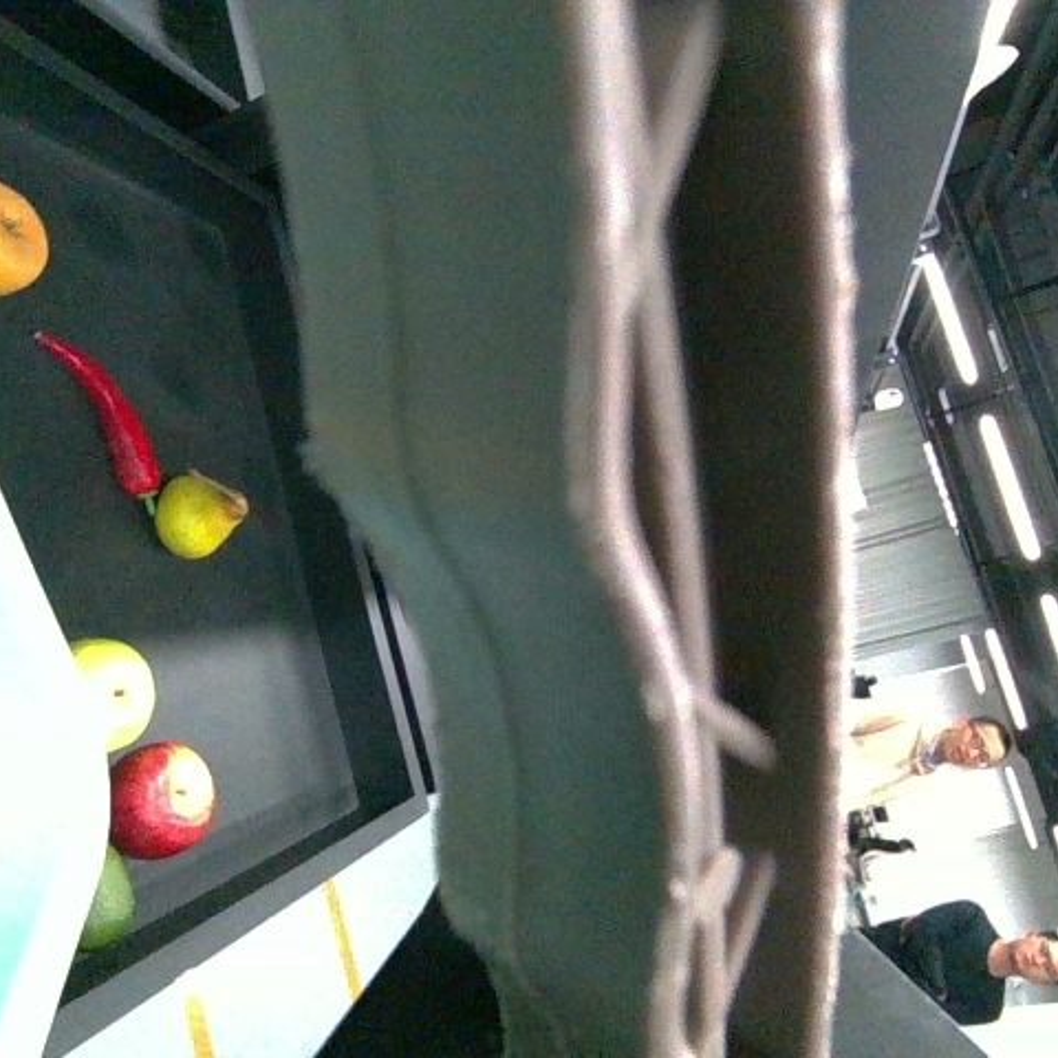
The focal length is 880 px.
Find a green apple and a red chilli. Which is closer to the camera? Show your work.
Green apple: at (117, 673), depth ≈ 58.5 cm
Red chilli: at (137, 463), depth ≈ 70.8 cm
Comparison: 58.5 < 70.8
Closer to the camera: green apple
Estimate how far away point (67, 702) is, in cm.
21.3
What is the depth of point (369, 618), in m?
0.912
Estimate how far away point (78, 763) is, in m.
0.214
